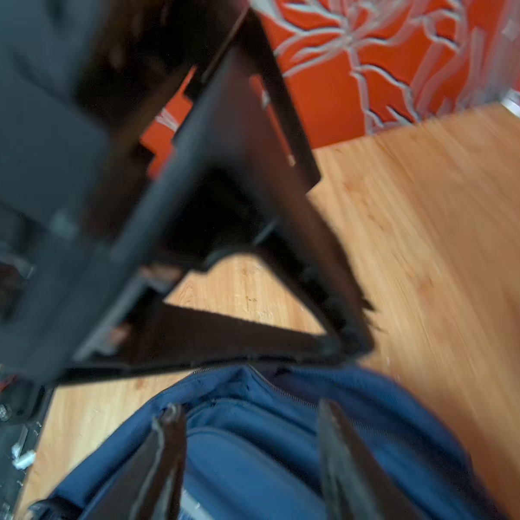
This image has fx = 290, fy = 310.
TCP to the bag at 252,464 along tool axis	7cm
